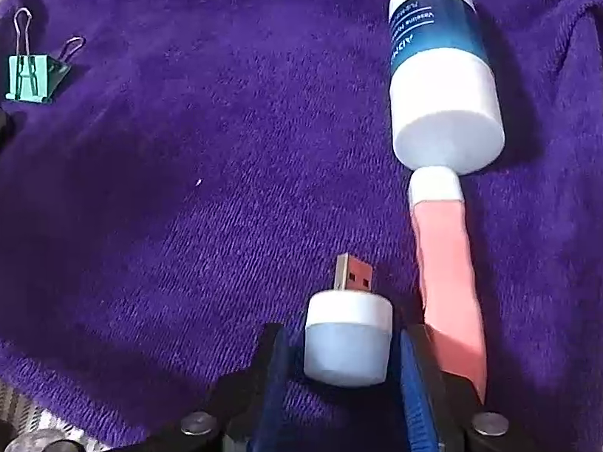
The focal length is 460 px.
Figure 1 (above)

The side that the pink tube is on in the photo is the right.
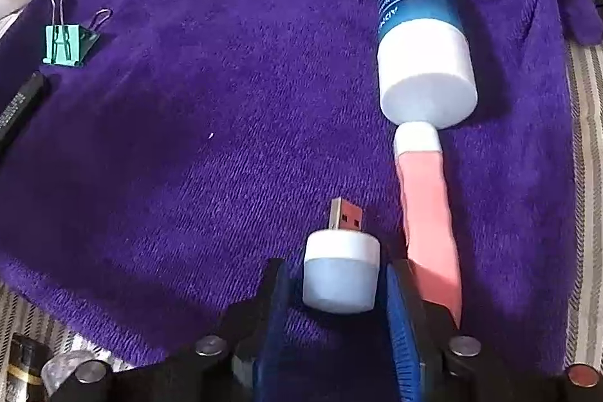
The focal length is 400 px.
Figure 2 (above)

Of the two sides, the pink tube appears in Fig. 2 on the right.
